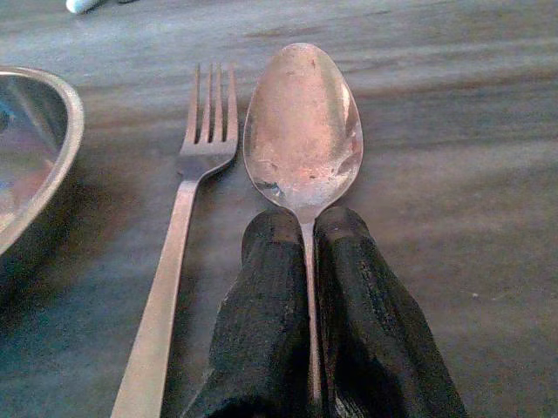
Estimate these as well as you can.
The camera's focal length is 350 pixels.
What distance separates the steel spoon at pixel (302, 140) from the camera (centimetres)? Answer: The depth is 12.3 cm.
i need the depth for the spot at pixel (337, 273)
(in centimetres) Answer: Roughly 7.1 cm from the viewpoint.
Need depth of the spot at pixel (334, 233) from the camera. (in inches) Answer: It's about 3.5 in away.
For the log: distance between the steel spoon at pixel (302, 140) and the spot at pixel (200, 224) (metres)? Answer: About 0.045 m apart.
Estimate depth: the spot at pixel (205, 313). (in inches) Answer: Approximately 3.7 in.
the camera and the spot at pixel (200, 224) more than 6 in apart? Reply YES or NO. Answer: NO
